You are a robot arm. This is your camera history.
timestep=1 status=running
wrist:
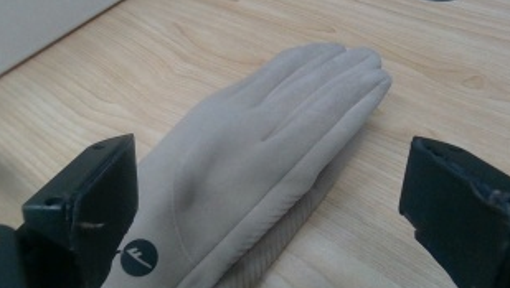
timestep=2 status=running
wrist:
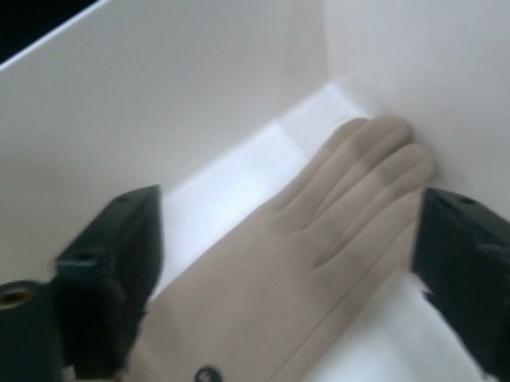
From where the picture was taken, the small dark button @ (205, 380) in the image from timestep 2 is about 20.1 centimetres away.
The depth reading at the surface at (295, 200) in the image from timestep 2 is 23.4 centimetres.
